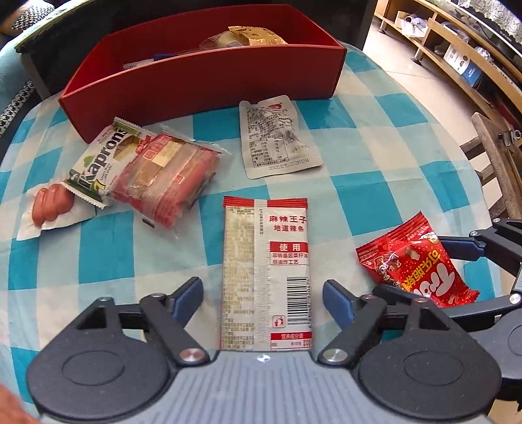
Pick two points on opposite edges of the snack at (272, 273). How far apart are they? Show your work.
Physical size ≈ 5.6 cm
Endpoints: (223, 273), (308, 274)
Size in the image = sqrt((308 - 223)^2 + (274 - 273)^2) = 85 px
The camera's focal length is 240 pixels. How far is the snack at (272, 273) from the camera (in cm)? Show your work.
Depth = focal length * physical size / size in the image = 240 * 5.6 / 85 = 15.8 cm
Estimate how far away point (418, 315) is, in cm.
7.5
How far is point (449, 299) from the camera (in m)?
0.139
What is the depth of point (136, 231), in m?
0.170
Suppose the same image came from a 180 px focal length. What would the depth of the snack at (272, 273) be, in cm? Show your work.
Depth = focal length * physical size / size in the image = 180 * 5.6 / 85 = 11.9 cm
